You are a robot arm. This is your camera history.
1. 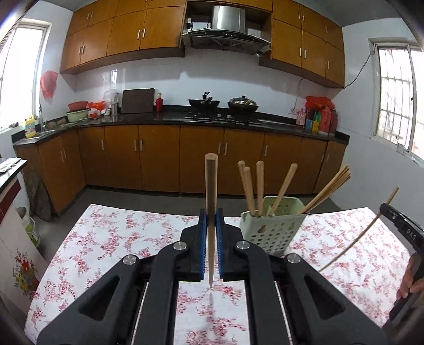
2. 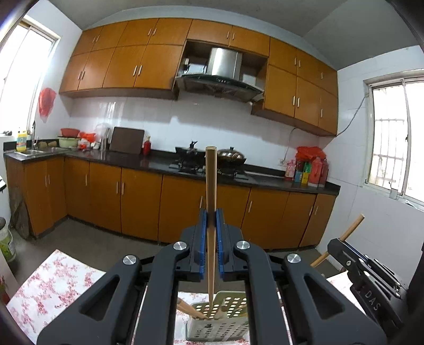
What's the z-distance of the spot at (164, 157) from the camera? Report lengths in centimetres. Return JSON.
{"answer_cm": 177.4}
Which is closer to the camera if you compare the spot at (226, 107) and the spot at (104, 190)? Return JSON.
{"answer": "spot at (104, 190)"}
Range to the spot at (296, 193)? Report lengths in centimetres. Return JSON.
{"answer_cm": 145.0}
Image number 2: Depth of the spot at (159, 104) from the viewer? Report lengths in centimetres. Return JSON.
{"answer_cm": 173.0}
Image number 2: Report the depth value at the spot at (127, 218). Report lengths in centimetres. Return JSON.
{"answer_cm": 134.1}
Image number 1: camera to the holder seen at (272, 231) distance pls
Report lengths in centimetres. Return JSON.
{"answer_cm": 29.6}
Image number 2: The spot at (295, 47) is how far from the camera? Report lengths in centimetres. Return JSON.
{"answer_cm": 137.0}
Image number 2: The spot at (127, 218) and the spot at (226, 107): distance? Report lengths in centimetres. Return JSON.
{"answer_cm": 158.9}
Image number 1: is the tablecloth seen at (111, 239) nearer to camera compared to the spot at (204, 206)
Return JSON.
{"answer": true}
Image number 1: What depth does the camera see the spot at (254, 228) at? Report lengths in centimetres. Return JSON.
{"answer_cm": 28.5}
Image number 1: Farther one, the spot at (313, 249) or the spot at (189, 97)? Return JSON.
{"answer": "spot at (189, 97)"}
